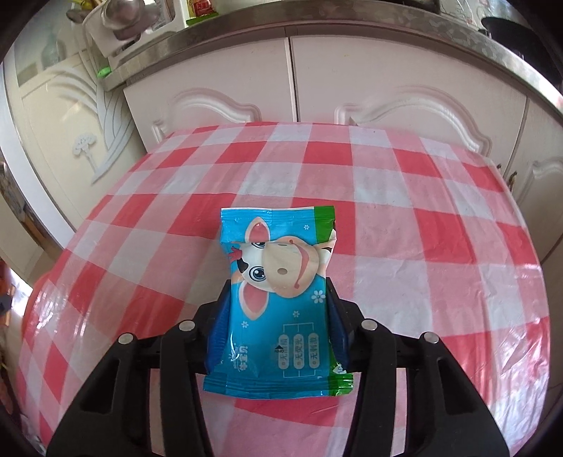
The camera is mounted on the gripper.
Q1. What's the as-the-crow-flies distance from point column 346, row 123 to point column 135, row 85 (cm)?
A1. They're about 44.1 centimeters apart.

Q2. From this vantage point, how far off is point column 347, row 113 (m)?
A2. That's 0.279 meters.

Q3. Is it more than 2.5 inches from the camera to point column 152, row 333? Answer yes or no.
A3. yes

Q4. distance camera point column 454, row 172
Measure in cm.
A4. Depth: 19.1 centimeters.

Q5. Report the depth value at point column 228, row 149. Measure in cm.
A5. It's 27.4 centimeters away.

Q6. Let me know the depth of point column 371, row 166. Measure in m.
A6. Looks like 0.209 meters.

